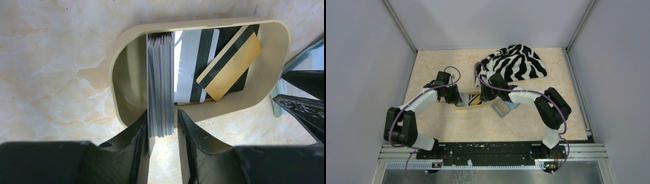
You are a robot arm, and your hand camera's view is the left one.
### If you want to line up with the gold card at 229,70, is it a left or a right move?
Right

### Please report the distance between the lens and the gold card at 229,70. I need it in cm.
19.5 centimetres

